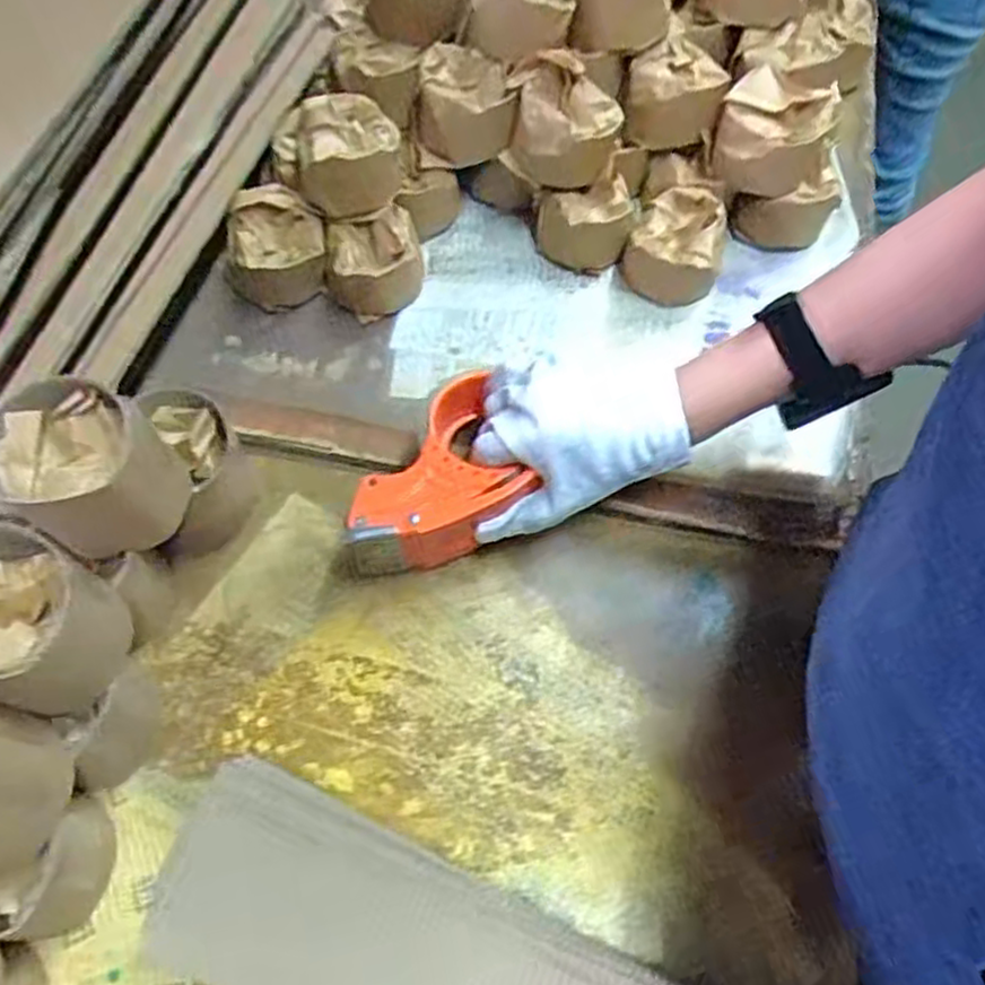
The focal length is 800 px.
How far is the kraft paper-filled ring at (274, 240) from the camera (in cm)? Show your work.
Endpoints: (274, 183), (274, 312)
Real span ≈ 9.8 cm
Apparent span = 312 - 183 = 129 px
Depth = focal length · real span / apparent span = 800 · 9.8 / 129 = 60.8 cm
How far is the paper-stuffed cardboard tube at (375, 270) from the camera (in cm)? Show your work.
Endpoints: (375, 212), (375, 321)
Real span ≈ 8.2 cm
Apparent span = 321 - 212 = 109 px
Depth = focal length · real span / apparent span = 800 · 8.2 / 109 = 60.2 cm
